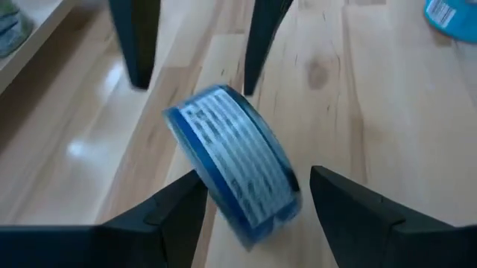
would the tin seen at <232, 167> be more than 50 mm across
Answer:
No
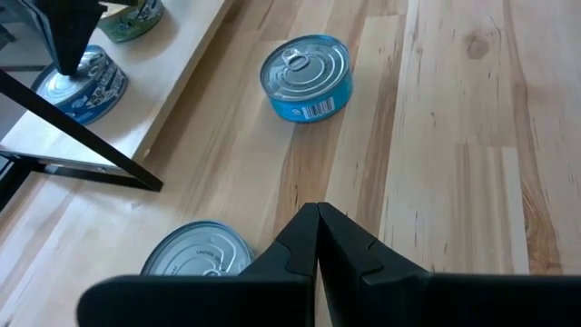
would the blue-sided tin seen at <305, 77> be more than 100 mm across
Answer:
No
